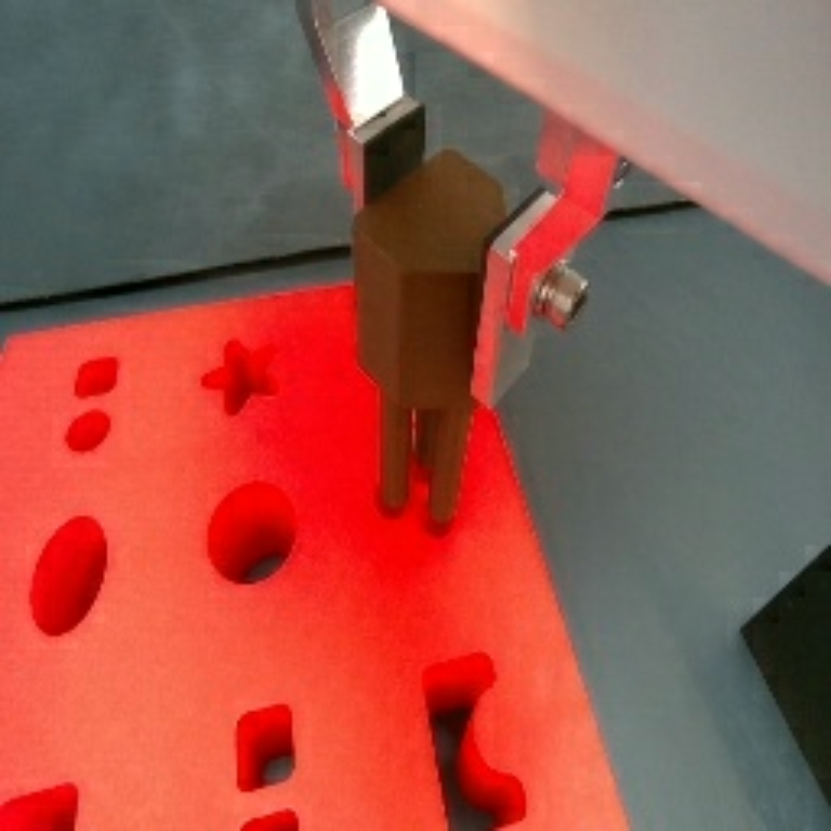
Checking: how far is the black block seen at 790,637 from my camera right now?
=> It's 0.216 m away.
